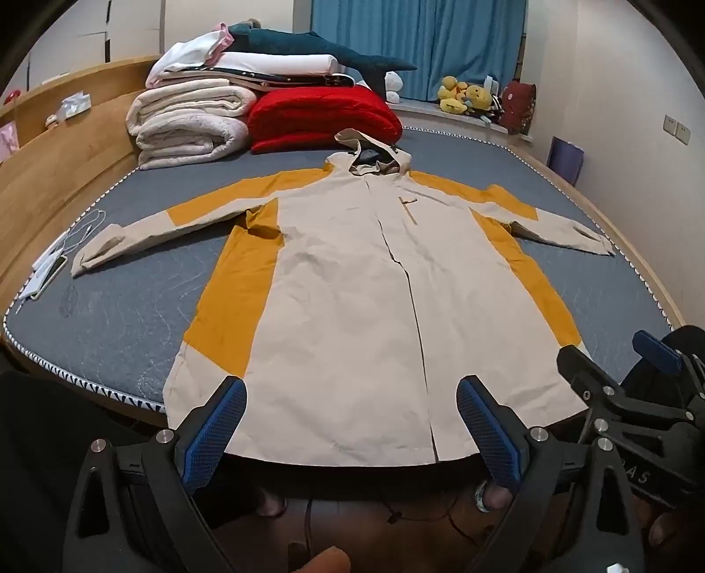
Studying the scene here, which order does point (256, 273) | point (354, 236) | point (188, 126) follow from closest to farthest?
point (256, 273), point (354, 236), point (188, 126)

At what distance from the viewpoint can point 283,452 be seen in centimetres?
22.6

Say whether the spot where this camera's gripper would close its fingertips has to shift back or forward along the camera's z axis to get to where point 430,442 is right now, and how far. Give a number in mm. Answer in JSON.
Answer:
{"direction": "forward", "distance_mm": 106}

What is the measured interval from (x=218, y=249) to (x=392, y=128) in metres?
0.80

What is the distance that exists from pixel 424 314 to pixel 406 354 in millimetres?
67

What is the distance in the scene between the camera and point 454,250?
0.47 m

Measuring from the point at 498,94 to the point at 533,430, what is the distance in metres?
2.19

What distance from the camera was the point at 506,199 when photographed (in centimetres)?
65.7

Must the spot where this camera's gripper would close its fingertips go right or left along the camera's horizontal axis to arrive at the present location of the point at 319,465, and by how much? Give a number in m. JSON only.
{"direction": "left", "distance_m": 0.029}

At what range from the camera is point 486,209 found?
0.62 meters

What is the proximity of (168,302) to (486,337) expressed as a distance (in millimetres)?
468

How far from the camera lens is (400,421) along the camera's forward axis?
0.25 m

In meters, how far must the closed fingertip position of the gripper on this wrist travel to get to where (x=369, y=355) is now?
0.18

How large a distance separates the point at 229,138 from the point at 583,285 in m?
1.19

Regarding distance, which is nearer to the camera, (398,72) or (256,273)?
(256,273)

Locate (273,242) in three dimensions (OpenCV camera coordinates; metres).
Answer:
(-0.132, -0.098, 0.448)

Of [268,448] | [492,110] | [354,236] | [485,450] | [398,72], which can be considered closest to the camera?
[485,450]

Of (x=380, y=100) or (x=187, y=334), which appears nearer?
(x=187, y=334)

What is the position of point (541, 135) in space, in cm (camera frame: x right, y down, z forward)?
(122.1, -104.4, 117.8)

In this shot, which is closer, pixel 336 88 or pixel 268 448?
pixel 268 448

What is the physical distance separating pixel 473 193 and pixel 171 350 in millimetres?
810

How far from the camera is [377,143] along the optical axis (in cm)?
74.2

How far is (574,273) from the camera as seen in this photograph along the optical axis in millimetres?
484

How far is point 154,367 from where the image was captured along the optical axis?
276 mm

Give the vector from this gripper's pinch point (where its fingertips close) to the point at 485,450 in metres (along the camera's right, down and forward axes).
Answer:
(0.049, 0.020, -0.052)

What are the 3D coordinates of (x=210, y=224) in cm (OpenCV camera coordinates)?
(-29.5, -15.7, 50.4)

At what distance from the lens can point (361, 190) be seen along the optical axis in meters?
0.63
